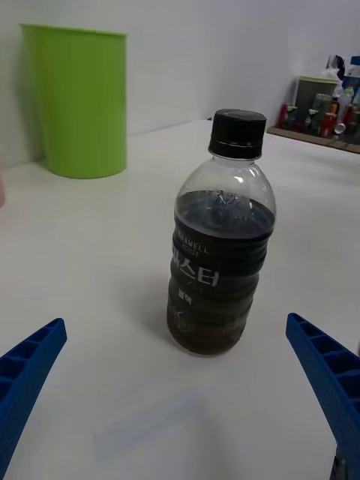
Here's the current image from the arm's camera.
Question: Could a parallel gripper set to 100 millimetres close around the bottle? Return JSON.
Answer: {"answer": true}

